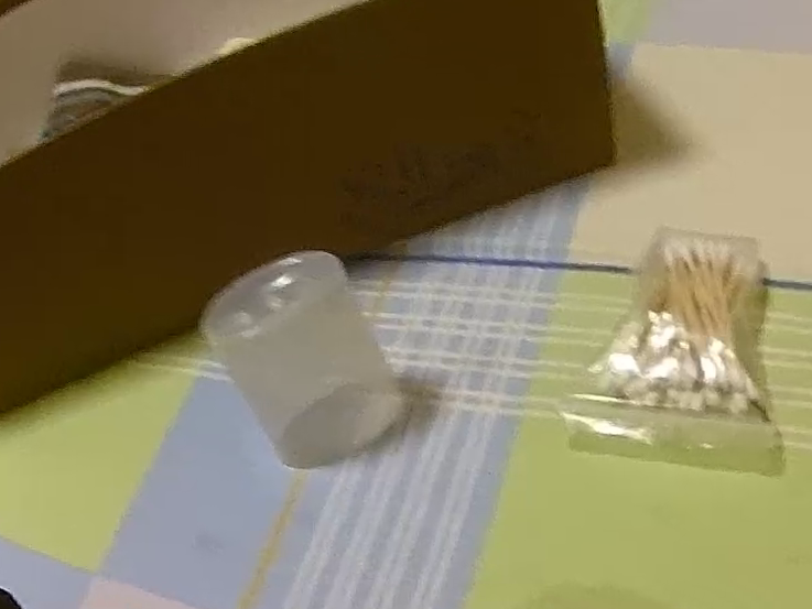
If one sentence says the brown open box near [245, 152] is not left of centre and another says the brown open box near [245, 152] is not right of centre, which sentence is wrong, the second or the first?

the first

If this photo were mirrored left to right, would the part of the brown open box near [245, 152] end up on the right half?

yes

